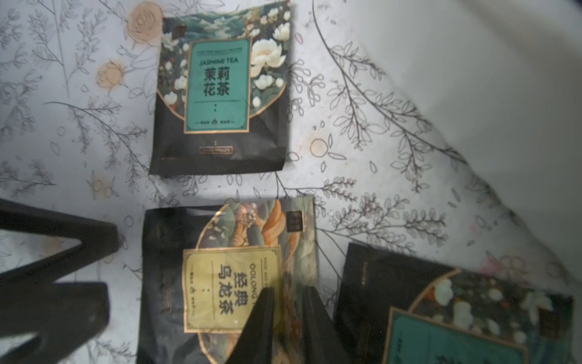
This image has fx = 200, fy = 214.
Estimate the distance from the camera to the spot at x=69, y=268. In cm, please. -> 10.6 cm.
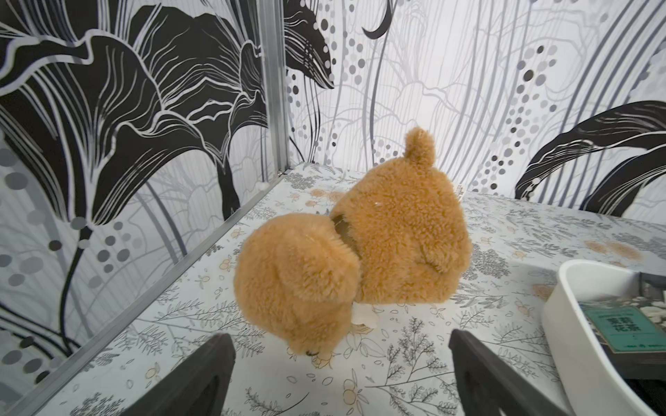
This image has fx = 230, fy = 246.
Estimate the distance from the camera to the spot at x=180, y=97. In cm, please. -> 31.6 cm.
